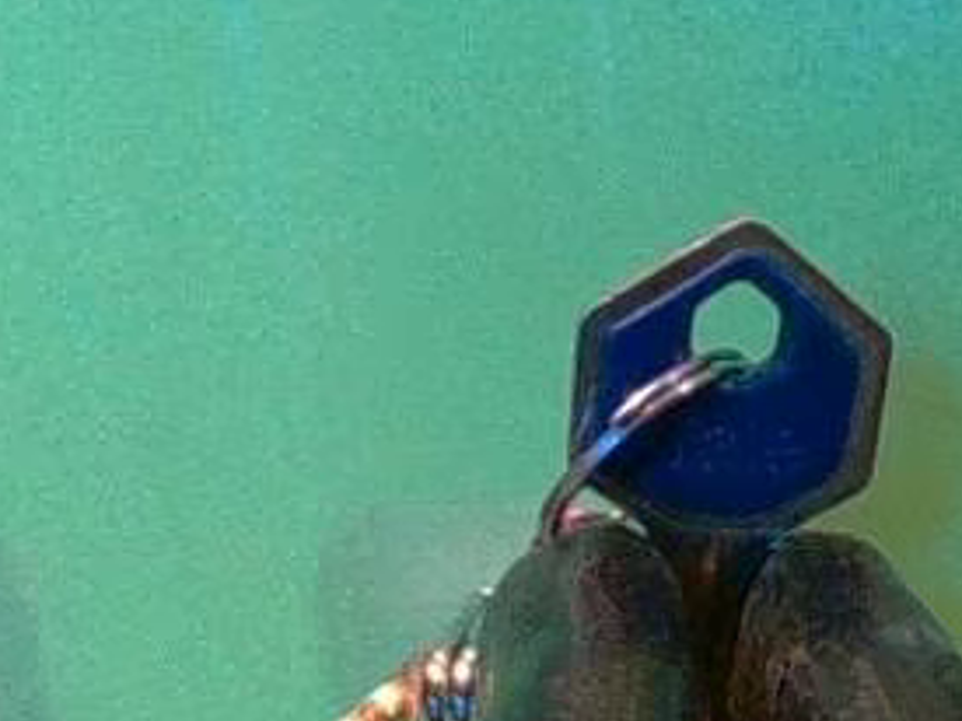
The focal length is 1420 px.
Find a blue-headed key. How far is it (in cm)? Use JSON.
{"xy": [736, 379], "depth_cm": 9.8}
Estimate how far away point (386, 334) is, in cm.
13.7
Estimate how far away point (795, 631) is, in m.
0.087
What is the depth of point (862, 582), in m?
0.091
